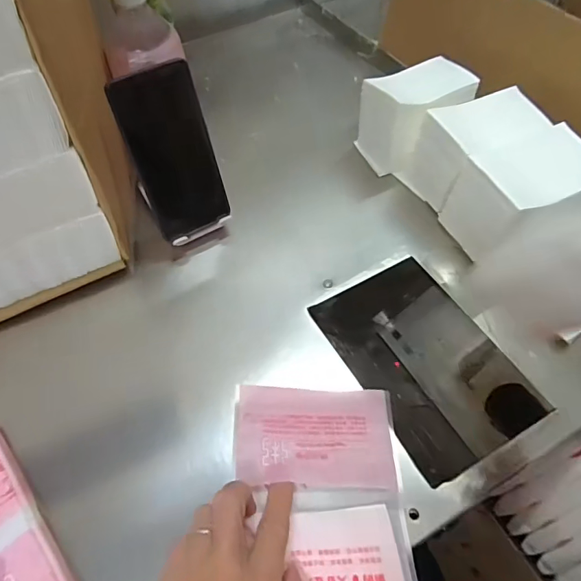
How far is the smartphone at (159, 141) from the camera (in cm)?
43.1
